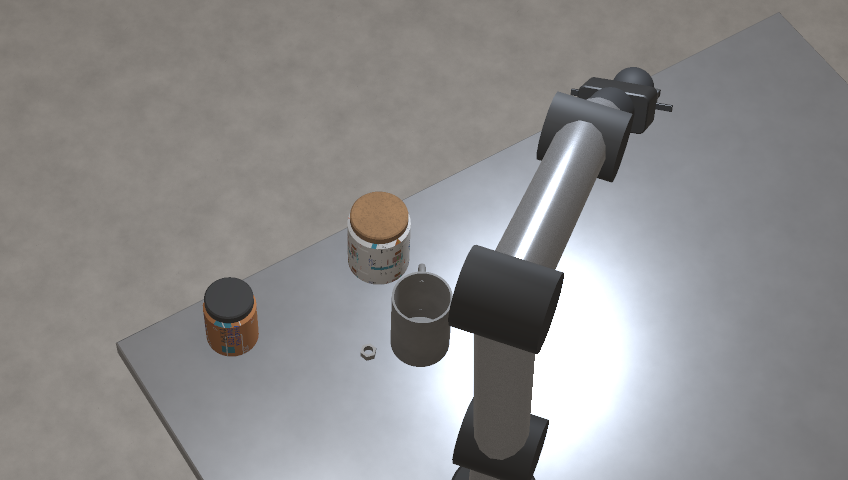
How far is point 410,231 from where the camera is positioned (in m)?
2.561

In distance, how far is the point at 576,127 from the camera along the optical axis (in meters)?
2.204

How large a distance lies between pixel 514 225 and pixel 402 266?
2.019ft

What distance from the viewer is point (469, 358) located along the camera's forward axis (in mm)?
2541

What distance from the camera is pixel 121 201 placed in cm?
345.4

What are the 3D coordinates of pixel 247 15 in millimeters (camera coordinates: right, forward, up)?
(-347, 3713, 442)

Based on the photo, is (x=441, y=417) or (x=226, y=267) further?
(x=226, y=267)

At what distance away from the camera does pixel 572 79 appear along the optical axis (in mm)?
3646

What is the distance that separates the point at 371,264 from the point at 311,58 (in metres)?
1.175

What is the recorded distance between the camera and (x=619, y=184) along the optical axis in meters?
2.712

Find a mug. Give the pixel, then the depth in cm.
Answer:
(420, 305), 254.8 cm

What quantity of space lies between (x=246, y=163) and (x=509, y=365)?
1.613 metres

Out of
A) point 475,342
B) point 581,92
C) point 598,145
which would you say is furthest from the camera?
point 581,92

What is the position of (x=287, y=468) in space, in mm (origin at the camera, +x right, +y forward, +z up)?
(-177, 2441, -296)

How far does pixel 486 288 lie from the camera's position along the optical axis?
1865 mm

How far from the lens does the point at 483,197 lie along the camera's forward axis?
2.692 meters

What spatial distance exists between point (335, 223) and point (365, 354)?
93.4cm

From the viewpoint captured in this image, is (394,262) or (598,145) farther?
(394,262)
